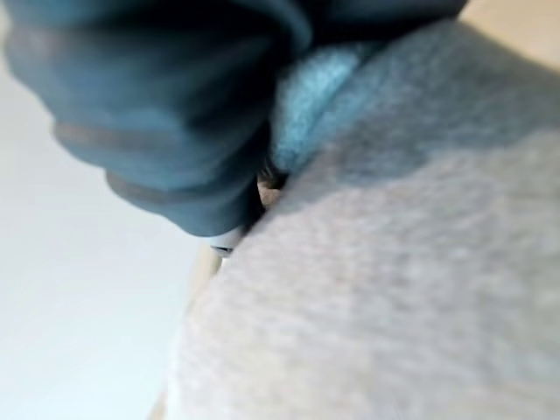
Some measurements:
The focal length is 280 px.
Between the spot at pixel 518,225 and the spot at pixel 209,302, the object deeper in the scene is the spot at pixel 209,302.
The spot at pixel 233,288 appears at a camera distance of 72 millimeters.
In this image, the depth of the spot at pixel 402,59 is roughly 61 millimeters.
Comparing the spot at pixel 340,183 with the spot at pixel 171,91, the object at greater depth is the spot at pixel 340,183.
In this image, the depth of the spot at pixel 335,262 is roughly 59 millimeters.
